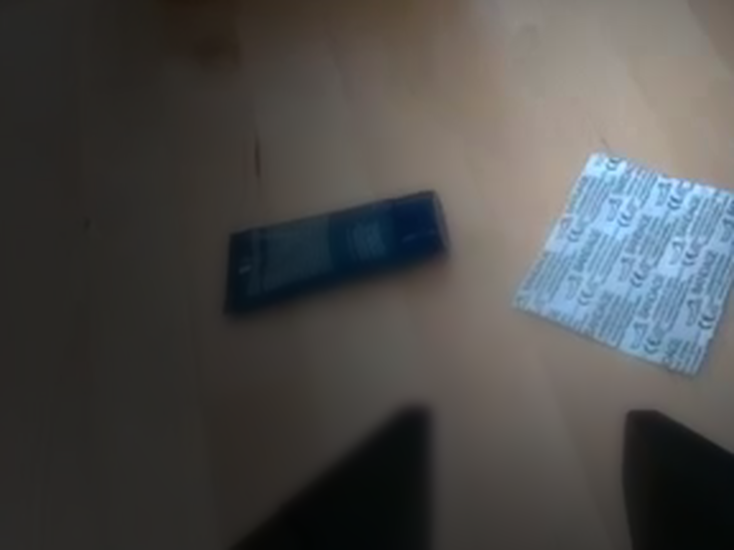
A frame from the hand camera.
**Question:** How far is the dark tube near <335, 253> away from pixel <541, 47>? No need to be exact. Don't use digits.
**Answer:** one hundred sixty-six millimetres

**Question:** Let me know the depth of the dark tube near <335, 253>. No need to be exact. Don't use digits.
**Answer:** three hundred sixty-two millimetres

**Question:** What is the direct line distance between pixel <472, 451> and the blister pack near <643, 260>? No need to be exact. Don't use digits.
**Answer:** one hundred thirteen millimetres

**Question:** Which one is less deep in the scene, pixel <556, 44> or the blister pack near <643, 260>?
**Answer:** the blister pack near <643, 260>

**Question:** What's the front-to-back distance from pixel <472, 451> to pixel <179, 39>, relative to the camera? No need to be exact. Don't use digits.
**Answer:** one hundred sixty-five millimetres

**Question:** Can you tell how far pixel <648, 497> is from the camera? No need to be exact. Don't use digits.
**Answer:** ninety millimetres

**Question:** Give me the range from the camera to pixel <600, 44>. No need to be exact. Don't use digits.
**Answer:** four hundred twenty-three millimetres

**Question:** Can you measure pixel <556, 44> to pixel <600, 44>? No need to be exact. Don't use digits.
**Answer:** twenty-two millimetres

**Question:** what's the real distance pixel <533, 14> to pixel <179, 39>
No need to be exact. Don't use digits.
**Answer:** one hundred ninety-nine millimetres

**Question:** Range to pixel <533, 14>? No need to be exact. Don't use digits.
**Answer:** four hundred forty-four millimetres

